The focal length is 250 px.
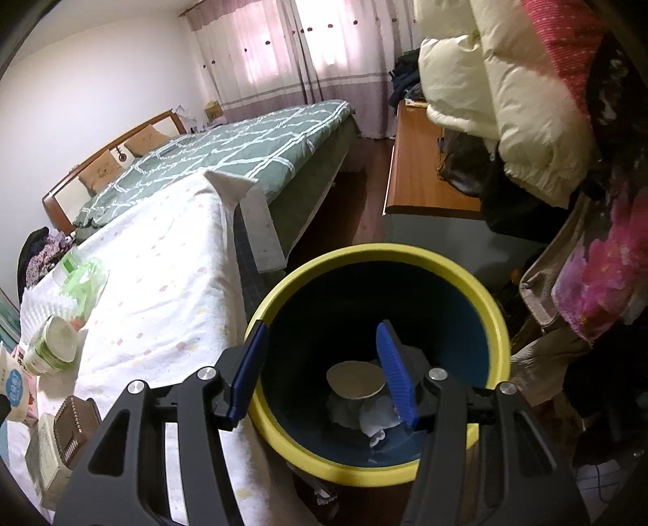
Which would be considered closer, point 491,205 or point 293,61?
point 491,205

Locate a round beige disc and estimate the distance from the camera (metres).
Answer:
(354,380), 0.323 metres

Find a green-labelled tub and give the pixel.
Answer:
(50,344)

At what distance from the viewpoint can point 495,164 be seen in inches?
9.96

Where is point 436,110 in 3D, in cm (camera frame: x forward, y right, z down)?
(26.5, 15.7, -21.0)

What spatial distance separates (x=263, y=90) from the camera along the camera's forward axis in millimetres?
2515

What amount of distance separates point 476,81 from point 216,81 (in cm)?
366.2

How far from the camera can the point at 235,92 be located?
2586mm

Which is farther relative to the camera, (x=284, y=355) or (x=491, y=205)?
(x=491, y=205)

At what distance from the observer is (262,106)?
104.83 inches

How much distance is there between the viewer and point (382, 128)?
2.432 m

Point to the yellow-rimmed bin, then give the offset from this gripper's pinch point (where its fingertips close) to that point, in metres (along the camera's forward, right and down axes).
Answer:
[445, 263], offset (0.107, 0.128, -0.037)

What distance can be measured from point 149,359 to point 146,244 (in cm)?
20.6

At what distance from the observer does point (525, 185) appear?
177 millimetres

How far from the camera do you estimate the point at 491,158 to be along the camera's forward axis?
0.846 feet

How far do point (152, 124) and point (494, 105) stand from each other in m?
3.263

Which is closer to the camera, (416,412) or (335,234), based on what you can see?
(416,412)

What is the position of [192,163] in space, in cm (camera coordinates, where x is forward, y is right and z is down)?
(135.0, -82.5, -65.0)

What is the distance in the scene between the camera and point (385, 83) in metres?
2.057

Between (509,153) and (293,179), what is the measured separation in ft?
3.144
